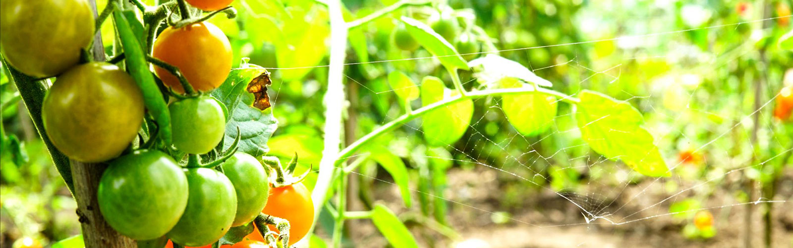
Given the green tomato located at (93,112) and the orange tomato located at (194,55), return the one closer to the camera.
The green tomato

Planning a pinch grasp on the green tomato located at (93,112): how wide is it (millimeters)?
52mm

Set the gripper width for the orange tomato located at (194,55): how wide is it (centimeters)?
4.6cm

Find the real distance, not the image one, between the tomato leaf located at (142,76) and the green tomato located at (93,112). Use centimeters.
3.1cm

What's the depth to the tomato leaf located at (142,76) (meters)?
0.418m

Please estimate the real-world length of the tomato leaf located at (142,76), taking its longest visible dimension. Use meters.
0.077m

